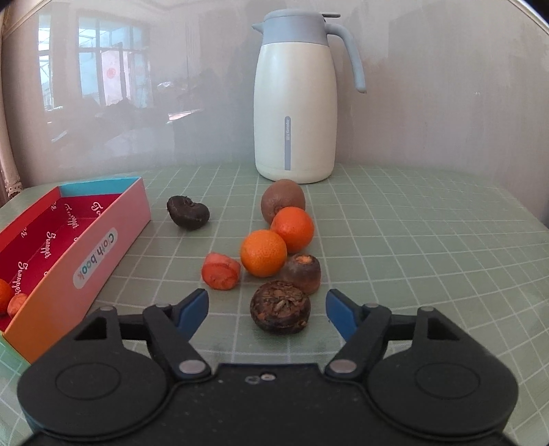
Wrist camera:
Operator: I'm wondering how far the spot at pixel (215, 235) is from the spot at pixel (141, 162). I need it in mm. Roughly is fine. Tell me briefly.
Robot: About 339 mm apart.
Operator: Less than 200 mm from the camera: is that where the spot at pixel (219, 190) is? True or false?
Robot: False
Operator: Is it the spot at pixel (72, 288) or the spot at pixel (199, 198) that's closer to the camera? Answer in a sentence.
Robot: That's the spot at pixel (72, 288).
